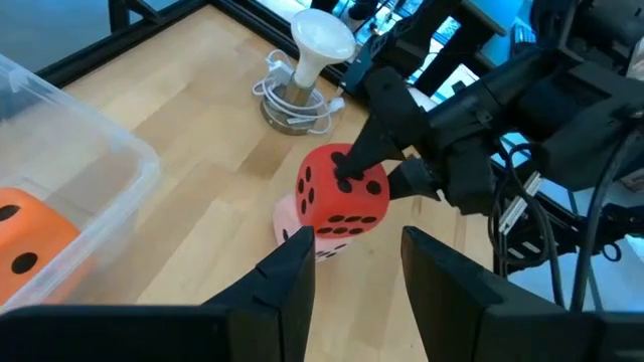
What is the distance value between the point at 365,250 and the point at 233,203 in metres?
0.20

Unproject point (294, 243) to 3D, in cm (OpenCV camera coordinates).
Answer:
(-0.8, 1.7, 9.0)

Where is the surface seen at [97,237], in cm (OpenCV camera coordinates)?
(-16.8, 4.0, 23.8)

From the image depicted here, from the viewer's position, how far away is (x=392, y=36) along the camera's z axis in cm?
58.6

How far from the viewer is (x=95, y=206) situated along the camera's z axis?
362 millimetres

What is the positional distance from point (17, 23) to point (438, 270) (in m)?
2.00

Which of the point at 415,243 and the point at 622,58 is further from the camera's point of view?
the point at 622,58

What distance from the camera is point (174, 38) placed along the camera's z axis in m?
0.55

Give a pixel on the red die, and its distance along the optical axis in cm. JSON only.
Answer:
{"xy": [342, 192], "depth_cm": 28.8}

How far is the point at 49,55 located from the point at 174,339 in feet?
6.04

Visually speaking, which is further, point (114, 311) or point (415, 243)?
point (415, 243)

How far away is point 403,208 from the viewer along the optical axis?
572mm

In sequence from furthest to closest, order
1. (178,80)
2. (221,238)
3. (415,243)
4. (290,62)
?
(290,62) > (178,80) > (221,238) > (415,243)

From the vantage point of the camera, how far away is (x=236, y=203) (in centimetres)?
44.1

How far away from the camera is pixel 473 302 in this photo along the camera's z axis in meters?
0.06

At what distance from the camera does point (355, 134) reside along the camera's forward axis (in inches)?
24.54

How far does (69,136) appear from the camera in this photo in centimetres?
29.6

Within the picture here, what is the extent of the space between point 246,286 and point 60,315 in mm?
34
